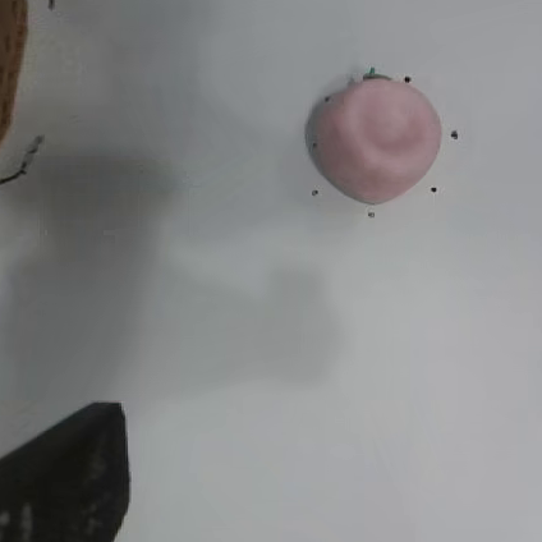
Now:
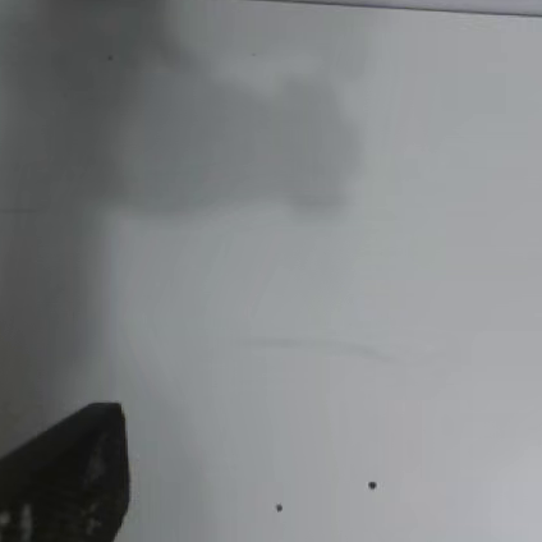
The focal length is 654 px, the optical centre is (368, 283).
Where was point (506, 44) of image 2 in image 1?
out of view
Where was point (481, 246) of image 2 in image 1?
out of view
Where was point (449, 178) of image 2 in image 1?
out of view
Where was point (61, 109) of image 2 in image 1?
out of view
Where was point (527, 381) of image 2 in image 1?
out of view
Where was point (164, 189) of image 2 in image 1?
out of view
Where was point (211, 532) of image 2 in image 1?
[271, 119]
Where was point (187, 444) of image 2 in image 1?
[250, 49]
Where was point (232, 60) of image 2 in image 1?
out of view
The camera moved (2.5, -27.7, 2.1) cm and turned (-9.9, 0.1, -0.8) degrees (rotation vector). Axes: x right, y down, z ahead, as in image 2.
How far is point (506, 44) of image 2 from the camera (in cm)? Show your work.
Same point in image 1: out of view, so can't triangulate
Depth ≈ 33.0 cm
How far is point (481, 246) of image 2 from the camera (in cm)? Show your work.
Same point in image 1: out of view, so can't triangulate
Depth ≈ 32.6 cm
